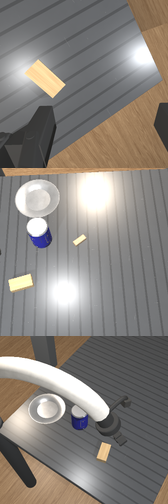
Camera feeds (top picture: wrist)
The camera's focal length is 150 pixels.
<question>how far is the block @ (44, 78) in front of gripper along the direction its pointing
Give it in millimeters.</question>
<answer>around 197 mm</answer>
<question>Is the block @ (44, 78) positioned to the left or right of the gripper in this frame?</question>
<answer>left</answer>
